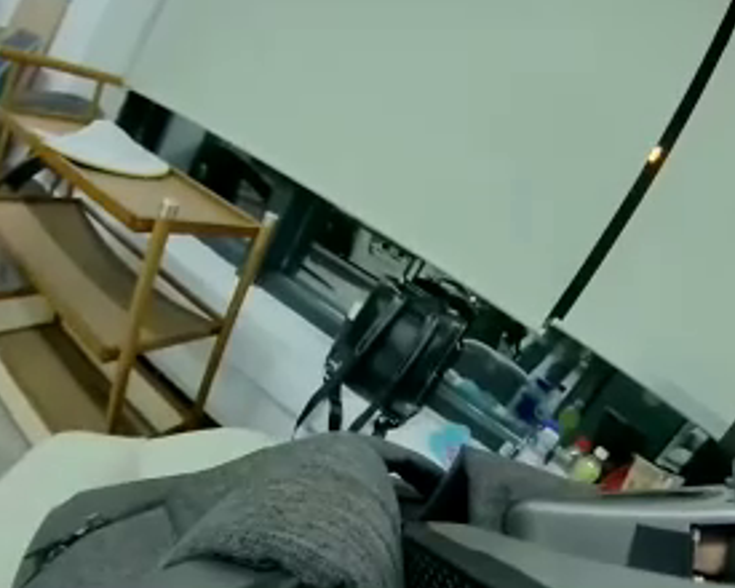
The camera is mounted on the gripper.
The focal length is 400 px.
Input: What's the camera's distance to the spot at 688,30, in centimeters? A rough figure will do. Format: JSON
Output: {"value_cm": 71}
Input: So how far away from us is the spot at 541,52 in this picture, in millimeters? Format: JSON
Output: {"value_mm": 848}
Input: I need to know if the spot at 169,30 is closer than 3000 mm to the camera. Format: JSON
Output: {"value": true}
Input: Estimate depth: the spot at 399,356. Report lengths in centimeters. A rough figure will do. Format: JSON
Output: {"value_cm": 90}
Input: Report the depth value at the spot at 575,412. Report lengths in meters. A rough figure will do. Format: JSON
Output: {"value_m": 1.04}
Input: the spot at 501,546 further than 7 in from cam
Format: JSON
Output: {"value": false}
